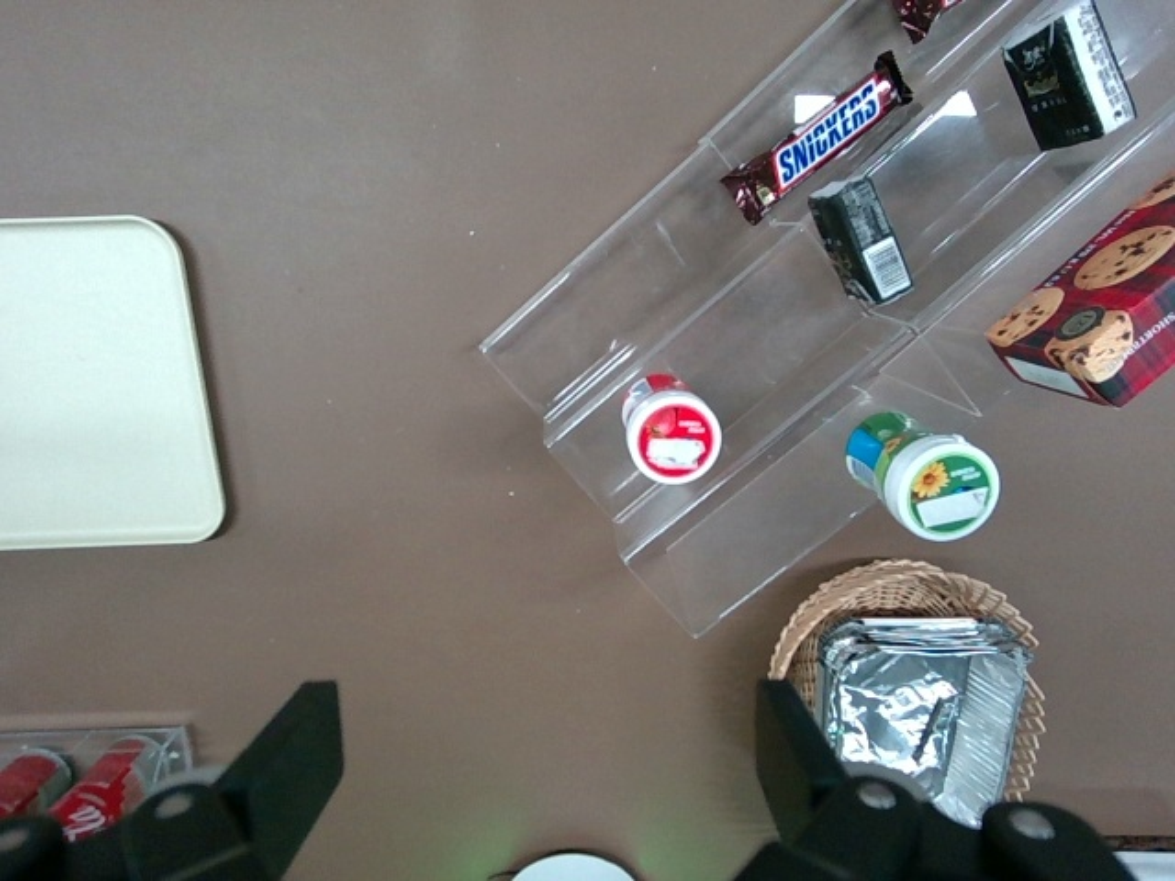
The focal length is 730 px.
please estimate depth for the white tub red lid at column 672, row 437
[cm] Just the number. 38.4
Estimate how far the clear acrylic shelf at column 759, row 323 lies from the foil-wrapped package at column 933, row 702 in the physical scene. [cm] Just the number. 33.5
